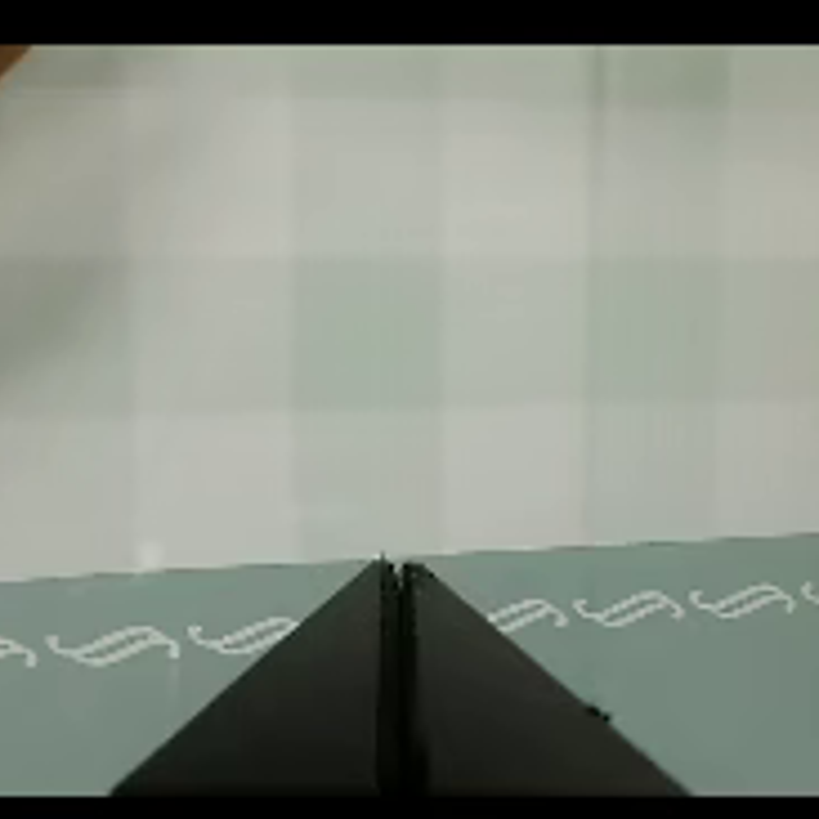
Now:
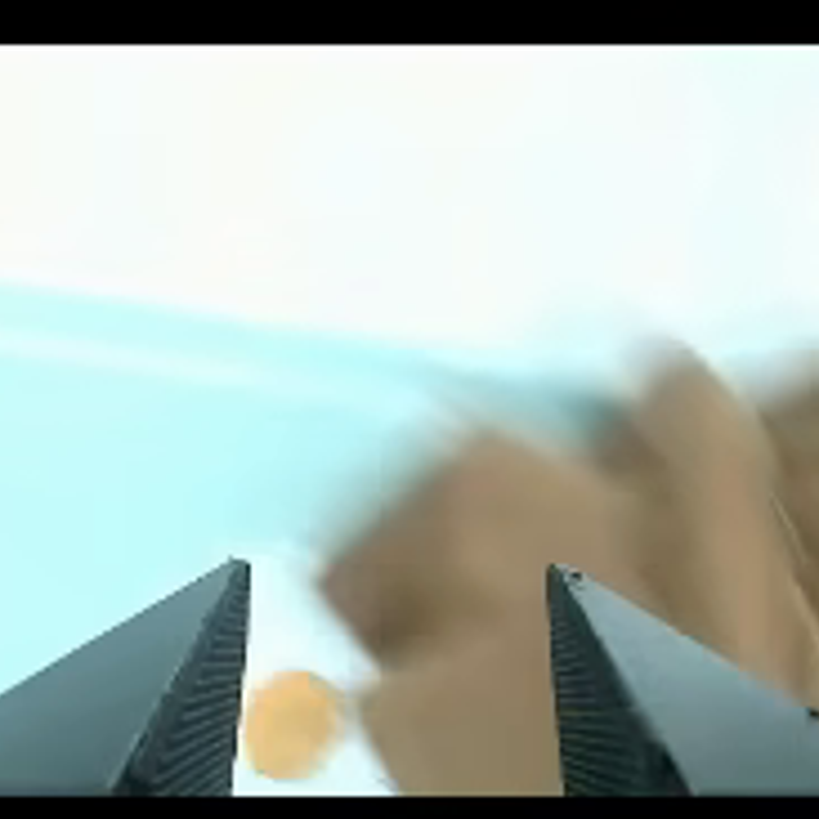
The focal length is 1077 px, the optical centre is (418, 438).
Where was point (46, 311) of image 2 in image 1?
out of view
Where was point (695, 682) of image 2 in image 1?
on the gripper
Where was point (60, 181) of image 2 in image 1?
out of view
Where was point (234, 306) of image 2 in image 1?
[182, 562]
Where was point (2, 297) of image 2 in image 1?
out of view
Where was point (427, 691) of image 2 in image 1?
out of view
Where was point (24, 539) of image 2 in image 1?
out of view
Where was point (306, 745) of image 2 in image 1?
out of view
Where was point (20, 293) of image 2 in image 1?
out of view
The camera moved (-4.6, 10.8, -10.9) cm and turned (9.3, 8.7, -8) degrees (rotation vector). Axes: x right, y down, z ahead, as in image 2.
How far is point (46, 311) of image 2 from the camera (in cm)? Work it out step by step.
Same point in image 1: out of view, so can't triangulate
Depth by eye ~ 34.2 cm
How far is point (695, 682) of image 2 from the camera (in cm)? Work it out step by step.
Same point in image 1: it moves with the camera, so can't triangulate
Depth by eye ~ 8.7 cm
